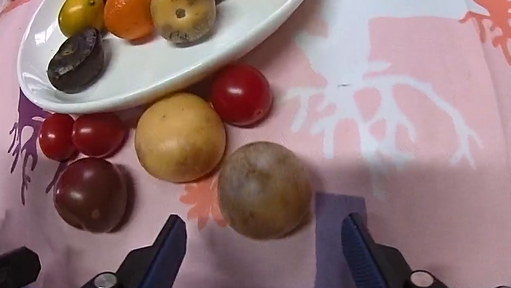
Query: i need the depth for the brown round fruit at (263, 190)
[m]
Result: About 0.115 metres.
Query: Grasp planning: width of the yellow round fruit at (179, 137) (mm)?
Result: That'd be about 44 millimetres.
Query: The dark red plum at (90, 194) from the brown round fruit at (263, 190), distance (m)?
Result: It's about 0.085 metres.
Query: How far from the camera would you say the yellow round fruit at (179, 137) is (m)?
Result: Approximately 0.133 metres.
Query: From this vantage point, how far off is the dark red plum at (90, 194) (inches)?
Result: The camera is 5.1 inches from the dark red plum at (90, 194).
